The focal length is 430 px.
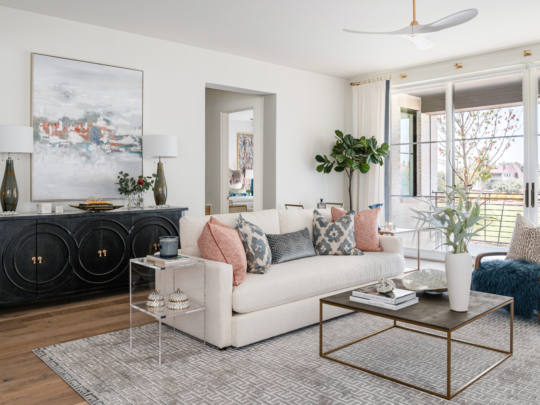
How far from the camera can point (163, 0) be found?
398 centimetres

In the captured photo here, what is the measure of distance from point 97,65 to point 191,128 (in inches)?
50.8

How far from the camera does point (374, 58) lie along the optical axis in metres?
6.03

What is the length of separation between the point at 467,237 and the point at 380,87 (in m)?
4.78

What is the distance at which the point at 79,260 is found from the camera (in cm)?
404

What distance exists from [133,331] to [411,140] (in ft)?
16.6

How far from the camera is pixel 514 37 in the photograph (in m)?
5.15

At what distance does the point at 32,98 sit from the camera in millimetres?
4189

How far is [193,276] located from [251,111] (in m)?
6.58

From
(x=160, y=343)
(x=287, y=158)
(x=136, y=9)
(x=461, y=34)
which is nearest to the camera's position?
(x=160, y=343)

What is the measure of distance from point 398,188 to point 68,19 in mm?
5014

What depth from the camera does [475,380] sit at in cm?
243

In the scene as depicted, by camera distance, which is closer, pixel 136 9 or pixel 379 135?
pixel 136 9

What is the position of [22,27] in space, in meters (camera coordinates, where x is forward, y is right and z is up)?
(4.15, -2.37, 1.67)

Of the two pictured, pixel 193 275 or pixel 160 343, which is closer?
pixel 160 343

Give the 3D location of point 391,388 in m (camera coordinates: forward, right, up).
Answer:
(2.37, 0.66, -1.02)

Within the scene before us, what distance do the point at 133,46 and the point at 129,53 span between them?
0.31 feet

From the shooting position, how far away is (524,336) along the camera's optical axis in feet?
10.5

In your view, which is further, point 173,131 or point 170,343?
point 173,131

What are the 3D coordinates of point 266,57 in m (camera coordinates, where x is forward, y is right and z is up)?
(5.93, -0.05, 1.98)

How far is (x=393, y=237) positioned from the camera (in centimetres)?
427

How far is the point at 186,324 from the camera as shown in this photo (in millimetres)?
3167

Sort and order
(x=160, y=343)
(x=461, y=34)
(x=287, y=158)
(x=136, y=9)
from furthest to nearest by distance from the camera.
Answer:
(x=287, y=158) → (x=461, y=34) → (x=136, y=9) → (x=160, y=343)
